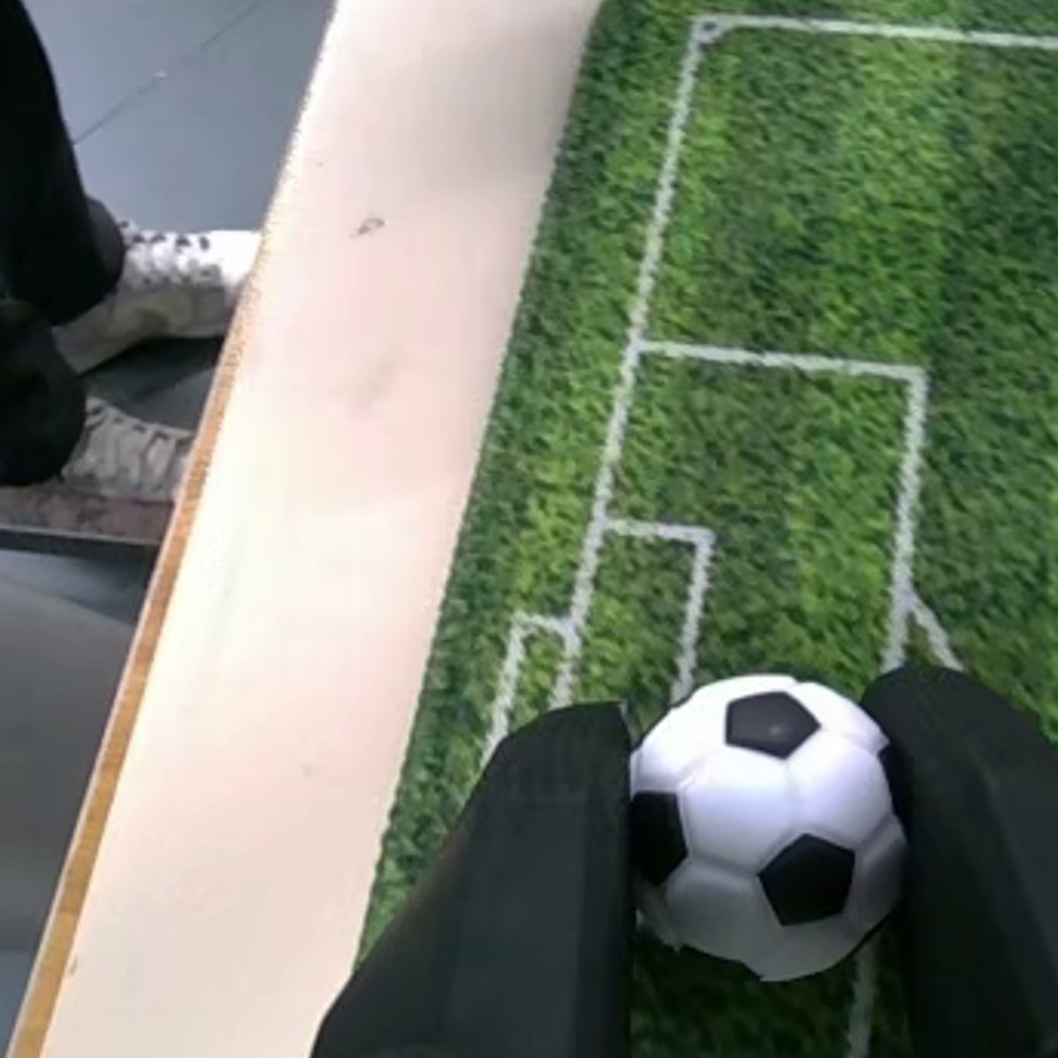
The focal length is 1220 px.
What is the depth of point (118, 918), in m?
0.109
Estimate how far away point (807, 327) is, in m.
0.123
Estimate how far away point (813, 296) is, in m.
0.124
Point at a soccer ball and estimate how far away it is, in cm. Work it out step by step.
Pixel: (767, 822)
Endpoints: (760, 674), (777, 978)
Span in the image = √((777 - 760)² + (978 - 674)²) = 304 px
Real span ≈ 2.2 cm
Depth = focal length · real span / span in the image = 1220 · 2.2 / 304 = 8.8 cm
